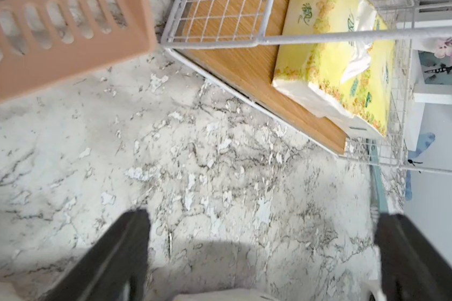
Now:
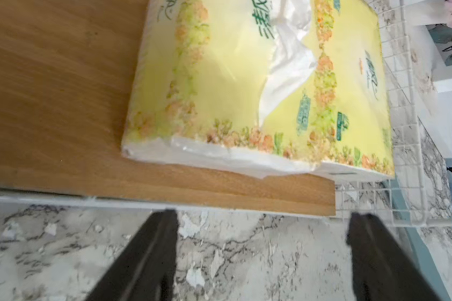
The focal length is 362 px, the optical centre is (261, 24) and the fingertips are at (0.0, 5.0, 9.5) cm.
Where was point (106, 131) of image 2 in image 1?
[266, 71]
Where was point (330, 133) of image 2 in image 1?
[363, 102]
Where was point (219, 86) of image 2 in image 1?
[328, 63]
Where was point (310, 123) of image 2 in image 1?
[355, 93]
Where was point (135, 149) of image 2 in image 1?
[279, 83]
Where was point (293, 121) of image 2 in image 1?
[349, 90]
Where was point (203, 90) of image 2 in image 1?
[323, 64]
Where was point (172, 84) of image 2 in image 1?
[311, 58]
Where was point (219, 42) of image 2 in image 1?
[332, 43]
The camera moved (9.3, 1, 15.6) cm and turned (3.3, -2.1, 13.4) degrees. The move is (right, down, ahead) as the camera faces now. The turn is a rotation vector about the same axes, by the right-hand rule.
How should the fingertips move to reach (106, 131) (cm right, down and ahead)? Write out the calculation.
Match in image 1: (266, 71)
Lens distortion: small
With the camera's turn undone = (266, 71) rotated by (-3.3, 2.1, -13.4) degrees = (293, 88)
Parallax in x = 293 - 106 = 187 px
Pixels from centre = 293 - 261 = 32 px
Depth = (focal length * move right - pixels from centre * move ahead) / parallax = (362 * 9.3 - 32 * 15.6) / 187 = (3366.6 - 499.2) / 187 = 2867.4 / 187 = 15.3 cm
Right of the camera ≈ -6.6 cm
Down from the camera ≈ 4.2 cm
Offset = (right, down, depth) - fingertips = (-6.6, 4.2, 15.3) - (0.0, 5.0, 9.5) = (-6.6, -0.8, 5.8) cm
Between the fingers? no
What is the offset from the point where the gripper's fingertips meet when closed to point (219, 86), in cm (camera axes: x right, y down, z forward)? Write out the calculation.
Match in image 1: (328, 63)
Lens distortion: small
With the camera's turn undone = (328, 63) rotated by (-3.3, 2.1, -13.4) degrees = (352, 66)
Parallax in x = 352 - 219 = 133 px
Pixels from centre = 352 - 261 = 91 px
Depth = (focal length * move right - pixels from centre * move ahead) / parallax = (362 * 9.3 - 91 * 15.6) / 133 = (3366.6 - 1419.6) / 133 = 1947 / 133 = 14.6 cm
Right of the camera ≈ -1.7 cm
Down from the camera ≈ 2.3 cm
Offset = (right, down, depth) - fingertips = (-1.7, 2.3, 14.6) - (0.0, 5.0, 9.5) = (-1.7, -2.7, 5.1) cm
Between the fingers? no
